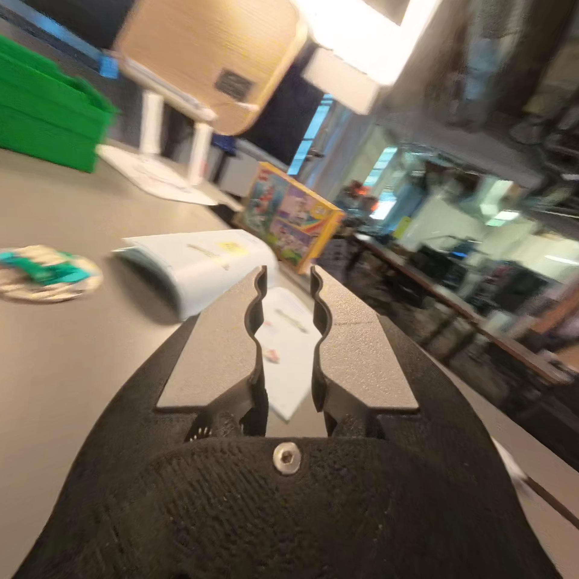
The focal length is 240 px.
Operator: Give the depth of the round plate at (47, 272) relative to the camera. Give it in millimeters.
Robot: 178 millimeters
Operator: Say which is more distant from the camera: the green bin at (47, 119) or the spot at (177, 183).
Robot: the spot at (177, 183)
Operator: Camera-to-open instruction booklet at (213, 260) range in millimeters?
Robot: 272 millimeters
